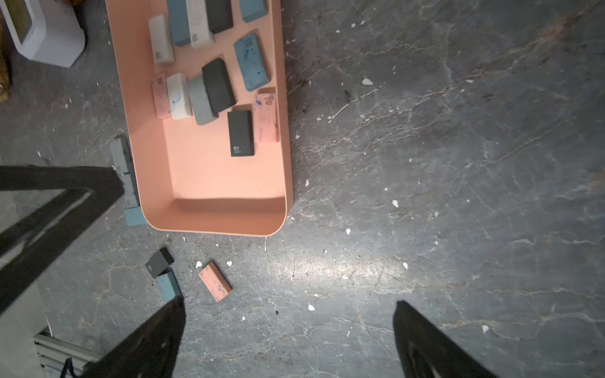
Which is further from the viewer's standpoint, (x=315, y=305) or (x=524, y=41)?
(x=315, y=305)

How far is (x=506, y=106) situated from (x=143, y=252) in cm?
45.8

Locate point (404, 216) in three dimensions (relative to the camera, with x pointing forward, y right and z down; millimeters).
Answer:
(198, 105, 23)

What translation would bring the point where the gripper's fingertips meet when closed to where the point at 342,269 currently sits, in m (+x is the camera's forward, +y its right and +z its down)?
(0.132, 0.053, 0.029)

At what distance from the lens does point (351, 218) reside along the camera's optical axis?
214 mm

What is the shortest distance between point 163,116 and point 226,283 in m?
0.214

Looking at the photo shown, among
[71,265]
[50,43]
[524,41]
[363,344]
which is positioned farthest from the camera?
[71,265]

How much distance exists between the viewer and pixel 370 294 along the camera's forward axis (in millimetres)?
222

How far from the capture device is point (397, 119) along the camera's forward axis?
188 millimetres

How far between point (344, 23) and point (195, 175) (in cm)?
22.5

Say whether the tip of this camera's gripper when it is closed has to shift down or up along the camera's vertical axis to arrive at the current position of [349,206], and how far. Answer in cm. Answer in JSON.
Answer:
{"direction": "up", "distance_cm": 3.5}

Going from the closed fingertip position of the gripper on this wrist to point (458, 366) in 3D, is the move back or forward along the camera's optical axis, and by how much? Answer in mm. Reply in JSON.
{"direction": "back", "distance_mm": 34}

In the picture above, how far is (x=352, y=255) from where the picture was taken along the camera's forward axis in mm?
220

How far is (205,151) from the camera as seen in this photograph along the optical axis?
10.25 inches

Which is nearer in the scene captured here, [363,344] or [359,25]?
[359,25]

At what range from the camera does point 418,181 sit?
0.190 m

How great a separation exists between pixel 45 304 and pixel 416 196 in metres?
0.749

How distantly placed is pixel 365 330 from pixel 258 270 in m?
0.136

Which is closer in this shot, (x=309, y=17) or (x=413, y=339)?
(x=413, y=339)

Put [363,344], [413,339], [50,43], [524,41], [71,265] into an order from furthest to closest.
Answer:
[71,265], [50,43], [363,344], [524,41], [413,339]

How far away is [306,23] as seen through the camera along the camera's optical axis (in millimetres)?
200

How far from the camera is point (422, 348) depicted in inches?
2.97

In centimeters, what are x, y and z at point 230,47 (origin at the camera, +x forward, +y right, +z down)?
(22.6, -6.5, -14.1)

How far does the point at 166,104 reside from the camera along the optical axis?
0.257 meters

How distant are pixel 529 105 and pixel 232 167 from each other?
26.8cm

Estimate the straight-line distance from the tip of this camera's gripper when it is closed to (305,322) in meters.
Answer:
0.187

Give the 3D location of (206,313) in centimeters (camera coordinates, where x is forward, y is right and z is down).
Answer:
(30.6, -12.2, 16.7)
